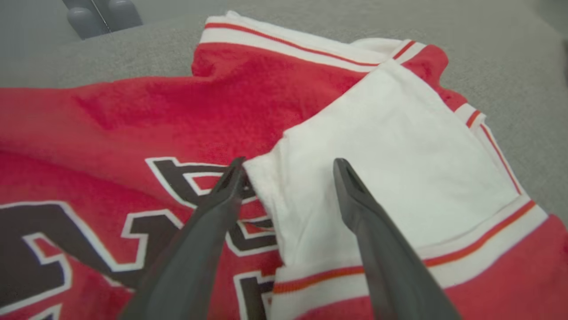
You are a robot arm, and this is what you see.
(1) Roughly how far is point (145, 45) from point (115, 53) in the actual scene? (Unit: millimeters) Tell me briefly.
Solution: approx 22 millimeters
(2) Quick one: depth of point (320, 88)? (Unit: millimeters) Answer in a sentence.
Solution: I'd estimate 130 millimeters.
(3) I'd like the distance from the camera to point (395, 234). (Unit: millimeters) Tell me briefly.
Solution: 64 millimeters from the camera.
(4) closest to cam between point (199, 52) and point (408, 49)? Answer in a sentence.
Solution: Point (199, 52) is in front.
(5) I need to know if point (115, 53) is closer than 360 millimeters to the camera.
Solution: yes
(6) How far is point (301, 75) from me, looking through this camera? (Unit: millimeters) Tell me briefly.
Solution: 130 millimeters.
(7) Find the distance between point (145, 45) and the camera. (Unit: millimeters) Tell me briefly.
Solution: Roughly 171 millimeters from the viewpoint.
